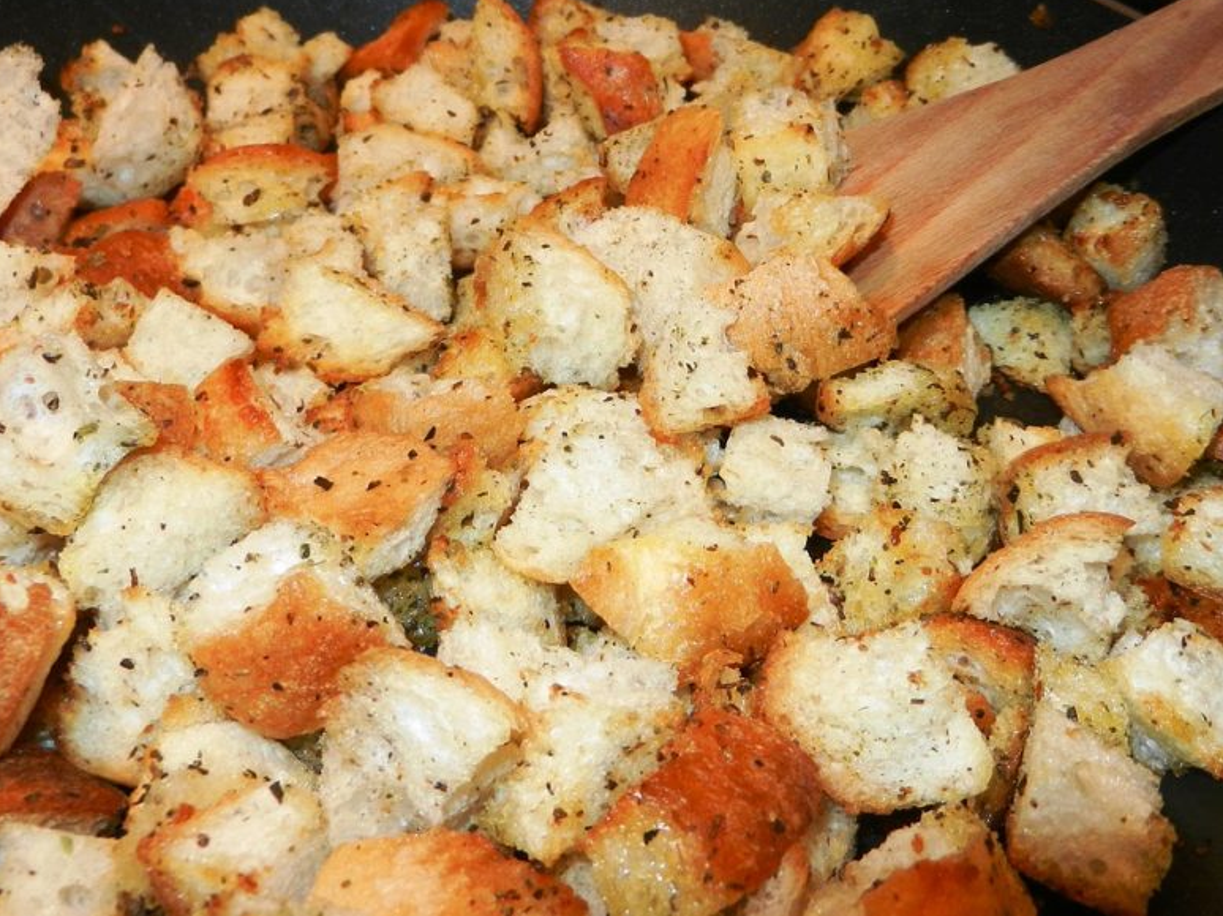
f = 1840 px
**How much is the width of the pale white bread cube located at (568, 728), in cm?**
2.8

**What's the distance to the pale white bread cube located at (568, 728) from the camera position, in cm?**
25.2

